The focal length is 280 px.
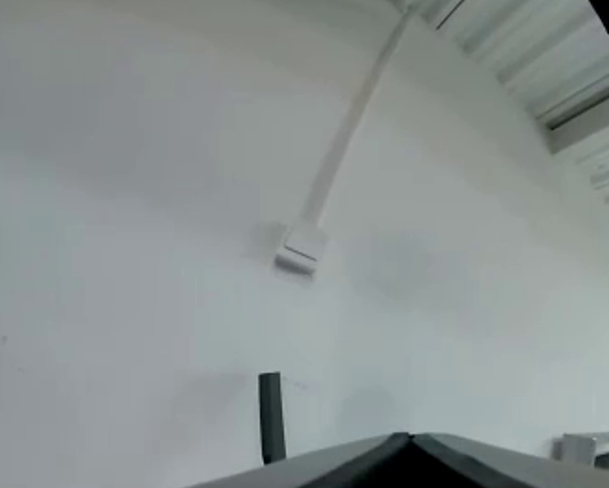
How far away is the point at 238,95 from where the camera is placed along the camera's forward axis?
28.47 inches

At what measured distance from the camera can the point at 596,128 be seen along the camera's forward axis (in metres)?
0.90

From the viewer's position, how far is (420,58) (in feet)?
3.27

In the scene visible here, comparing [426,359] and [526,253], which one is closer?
[426,359]

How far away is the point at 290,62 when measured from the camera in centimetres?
80.2

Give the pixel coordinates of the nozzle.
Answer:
(268,420)

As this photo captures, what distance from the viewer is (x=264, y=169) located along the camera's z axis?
669mm

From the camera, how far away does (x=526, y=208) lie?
0.90 m

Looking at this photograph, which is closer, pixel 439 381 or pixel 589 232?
pixel 439 381

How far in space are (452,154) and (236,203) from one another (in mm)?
694

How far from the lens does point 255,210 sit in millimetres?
632

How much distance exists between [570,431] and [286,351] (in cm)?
120.0

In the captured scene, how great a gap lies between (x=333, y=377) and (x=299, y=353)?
8.7cm

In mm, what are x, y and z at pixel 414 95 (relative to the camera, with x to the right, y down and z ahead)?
(343, -534, 902)

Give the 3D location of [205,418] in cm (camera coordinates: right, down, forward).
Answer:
(-20.2, 30.2, 47.3)

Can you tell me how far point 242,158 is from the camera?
667 mm

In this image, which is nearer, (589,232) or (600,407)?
(600,407)

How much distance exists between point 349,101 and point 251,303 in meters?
0.62
